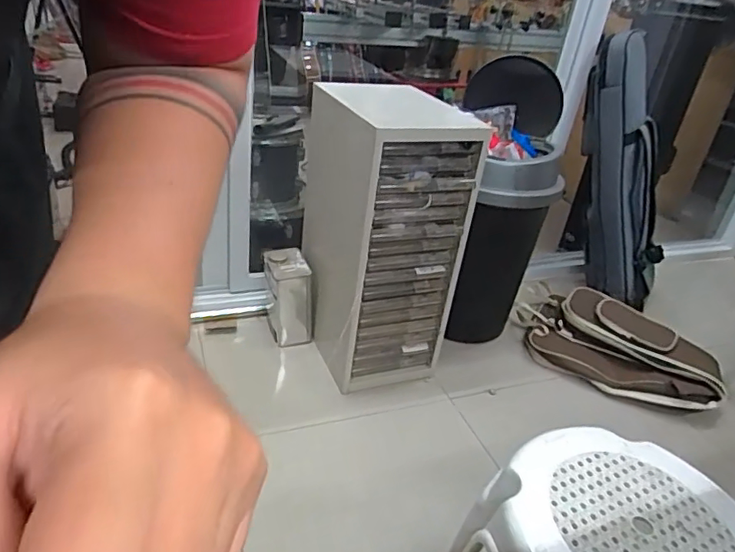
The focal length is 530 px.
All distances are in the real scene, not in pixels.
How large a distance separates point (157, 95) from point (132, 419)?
0.233 m

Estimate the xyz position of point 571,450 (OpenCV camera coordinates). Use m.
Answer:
(0.281, 0.240, 0.756)

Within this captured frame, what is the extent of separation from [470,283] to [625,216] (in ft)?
1.934

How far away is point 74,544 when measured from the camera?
0.351 feet

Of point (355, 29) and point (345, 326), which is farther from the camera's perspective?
point (355, 29)

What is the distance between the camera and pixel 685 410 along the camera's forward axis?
145.1 cm

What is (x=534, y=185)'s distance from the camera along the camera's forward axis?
54.11 inches

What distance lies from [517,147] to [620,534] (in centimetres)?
112.8

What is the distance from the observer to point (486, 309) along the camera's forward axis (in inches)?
64.12

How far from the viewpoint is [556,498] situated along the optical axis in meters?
0.675

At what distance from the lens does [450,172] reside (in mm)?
1204

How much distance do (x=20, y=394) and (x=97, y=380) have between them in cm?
2.3

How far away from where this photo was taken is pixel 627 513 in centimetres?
66.6

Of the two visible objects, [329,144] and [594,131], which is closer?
[329,144]

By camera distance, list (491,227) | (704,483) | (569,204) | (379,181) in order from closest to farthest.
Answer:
(704,483), (379,181), (491,227), (569,204)

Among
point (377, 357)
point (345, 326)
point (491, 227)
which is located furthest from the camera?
point (491, 227)

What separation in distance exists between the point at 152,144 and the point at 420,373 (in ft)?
4.096

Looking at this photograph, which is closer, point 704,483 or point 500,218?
point 704,483

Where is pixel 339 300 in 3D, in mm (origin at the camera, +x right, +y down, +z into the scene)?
(-72, 62, 1344)

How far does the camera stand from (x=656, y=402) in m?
1.491

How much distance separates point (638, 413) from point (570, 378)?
0.626 ft

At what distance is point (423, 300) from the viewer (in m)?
1.340

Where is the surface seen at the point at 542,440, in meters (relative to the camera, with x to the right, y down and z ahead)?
(0.243, 0.228, 0.761)
